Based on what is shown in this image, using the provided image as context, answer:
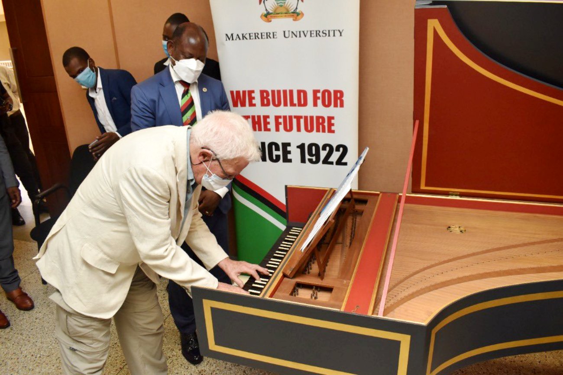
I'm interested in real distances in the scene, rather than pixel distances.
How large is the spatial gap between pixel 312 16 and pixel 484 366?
206 cm

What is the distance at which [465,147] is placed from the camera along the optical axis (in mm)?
2088

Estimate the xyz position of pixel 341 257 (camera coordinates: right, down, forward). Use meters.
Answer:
(0.23, 0.27, 1.74)

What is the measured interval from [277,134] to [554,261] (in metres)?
1.65

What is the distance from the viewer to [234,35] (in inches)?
108

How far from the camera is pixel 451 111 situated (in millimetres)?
2041

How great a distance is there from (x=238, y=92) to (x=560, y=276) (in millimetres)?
1982

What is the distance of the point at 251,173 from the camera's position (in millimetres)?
2957

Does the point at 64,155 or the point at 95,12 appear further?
the point at 64,155

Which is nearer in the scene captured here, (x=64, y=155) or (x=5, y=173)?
(x=5, y=173)

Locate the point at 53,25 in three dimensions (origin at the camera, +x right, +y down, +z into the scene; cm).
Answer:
(-165, -117, 330)

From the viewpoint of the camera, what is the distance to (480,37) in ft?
6.19

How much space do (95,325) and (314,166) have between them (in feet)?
5.12

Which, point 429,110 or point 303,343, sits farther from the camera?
point 429,110

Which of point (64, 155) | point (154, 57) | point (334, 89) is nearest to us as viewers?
point (334, 89)

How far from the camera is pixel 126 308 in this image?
189 centimetres

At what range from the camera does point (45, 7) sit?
326 centimetres

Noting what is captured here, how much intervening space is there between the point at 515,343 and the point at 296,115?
167 cm

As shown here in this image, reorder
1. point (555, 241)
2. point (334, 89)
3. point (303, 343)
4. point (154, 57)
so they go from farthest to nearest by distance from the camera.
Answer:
point (154, 57) → point (334, 89) → point (555, 241) → point (303, 343)

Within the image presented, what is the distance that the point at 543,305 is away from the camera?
5.32 ft

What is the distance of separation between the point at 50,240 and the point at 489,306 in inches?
62.3

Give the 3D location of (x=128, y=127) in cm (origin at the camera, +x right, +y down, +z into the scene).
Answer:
(-97, -38, 289)

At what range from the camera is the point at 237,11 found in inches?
106
